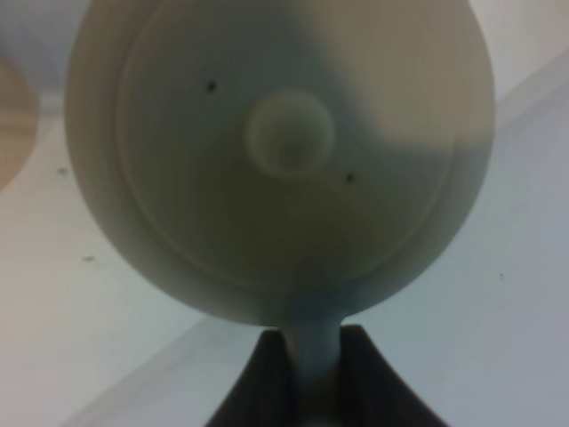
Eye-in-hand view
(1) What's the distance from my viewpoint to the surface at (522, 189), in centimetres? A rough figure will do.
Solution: 40 centimetres
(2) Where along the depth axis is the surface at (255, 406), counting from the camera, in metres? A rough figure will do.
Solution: 0.09 metres
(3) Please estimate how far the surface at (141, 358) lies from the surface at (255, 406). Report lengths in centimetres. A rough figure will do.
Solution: 43 centimetres
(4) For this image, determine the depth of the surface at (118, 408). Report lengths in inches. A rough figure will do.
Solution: 20 inches
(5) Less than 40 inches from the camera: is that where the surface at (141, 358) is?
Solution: yep
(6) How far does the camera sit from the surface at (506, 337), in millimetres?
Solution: 437 millimetres
